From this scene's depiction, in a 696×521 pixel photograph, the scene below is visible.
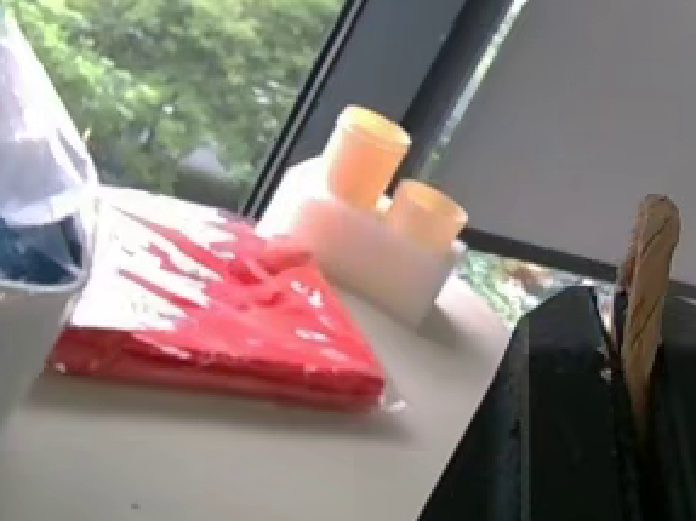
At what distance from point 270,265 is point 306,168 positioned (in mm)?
136

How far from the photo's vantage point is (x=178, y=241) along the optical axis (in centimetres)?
62.9

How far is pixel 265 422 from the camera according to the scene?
1.804 feet

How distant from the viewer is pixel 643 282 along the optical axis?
0.263 ft

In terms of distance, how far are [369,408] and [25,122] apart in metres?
0.29

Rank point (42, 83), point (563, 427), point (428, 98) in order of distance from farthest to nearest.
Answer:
1. point (428, 98)
2. point (42, 83)
3. point (563, 427)

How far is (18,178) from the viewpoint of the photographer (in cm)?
41.7

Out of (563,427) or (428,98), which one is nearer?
(563,427)

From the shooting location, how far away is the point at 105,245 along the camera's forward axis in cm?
57.9

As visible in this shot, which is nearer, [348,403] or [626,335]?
[626,335]

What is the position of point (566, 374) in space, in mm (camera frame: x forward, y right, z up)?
(72, 16, -9)

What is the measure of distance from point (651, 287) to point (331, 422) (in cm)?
51.1

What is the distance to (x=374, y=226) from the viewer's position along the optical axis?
74.6cm

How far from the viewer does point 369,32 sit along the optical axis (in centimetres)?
113.6

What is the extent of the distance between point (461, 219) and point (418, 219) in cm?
4.2

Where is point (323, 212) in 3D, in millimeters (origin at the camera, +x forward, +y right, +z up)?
(748, -18, 35)

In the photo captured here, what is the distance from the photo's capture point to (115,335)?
0.51 m
